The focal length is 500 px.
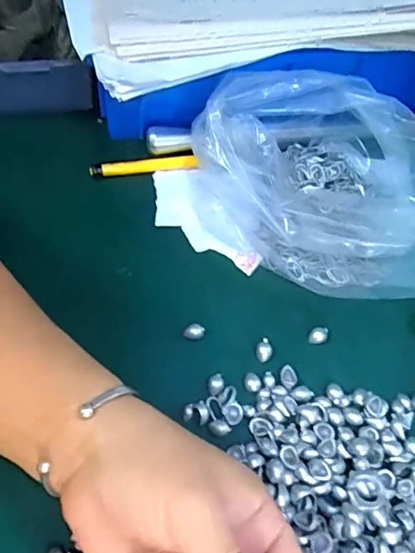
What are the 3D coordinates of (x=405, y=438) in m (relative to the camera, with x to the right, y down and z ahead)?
(0.116, 0.094, 0.304)

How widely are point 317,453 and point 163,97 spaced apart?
0.862 ft

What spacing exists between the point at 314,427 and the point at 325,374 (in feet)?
0.12

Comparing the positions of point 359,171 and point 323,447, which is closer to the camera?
point 323,447

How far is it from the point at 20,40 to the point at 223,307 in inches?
10.17

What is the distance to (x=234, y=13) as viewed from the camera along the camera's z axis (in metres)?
0.30

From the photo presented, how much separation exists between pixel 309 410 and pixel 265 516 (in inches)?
3.64

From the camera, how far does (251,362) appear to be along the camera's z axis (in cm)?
32.1

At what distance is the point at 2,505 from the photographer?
263mm

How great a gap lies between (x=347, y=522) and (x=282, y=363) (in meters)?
0.09

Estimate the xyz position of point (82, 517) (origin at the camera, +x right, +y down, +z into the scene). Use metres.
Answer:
(-0.054, 0.102, 0.217)

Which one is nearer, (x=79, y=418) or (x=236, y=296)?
(x=79, y=418)

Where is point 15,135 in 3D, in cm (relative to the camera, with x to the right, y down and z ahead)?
(-15.4, -11.4, 38.9)

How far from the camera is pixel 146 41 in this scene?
0.30 m

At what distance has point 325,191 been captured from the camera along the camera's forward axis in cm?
34.2

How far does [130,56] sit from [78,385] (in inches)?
7.77

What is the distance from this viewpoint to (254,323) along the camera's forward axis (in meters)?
0.34

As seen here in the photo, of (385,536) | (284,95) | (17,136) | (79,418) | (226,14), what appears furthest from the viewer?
(17,136)

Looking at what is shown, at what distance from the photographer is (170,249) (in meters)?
0.35

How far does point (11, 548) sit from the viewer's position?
256 mm

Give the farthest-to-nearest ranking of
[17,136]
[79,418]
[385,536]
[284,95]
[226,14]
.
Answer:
[17,136] → [284,95] → [226,14] → [385,536] → [79,418]

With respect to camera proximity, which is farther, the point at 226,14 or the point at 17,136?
the point at 17,136

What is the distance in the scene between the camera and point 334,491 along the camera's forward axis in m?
0.28
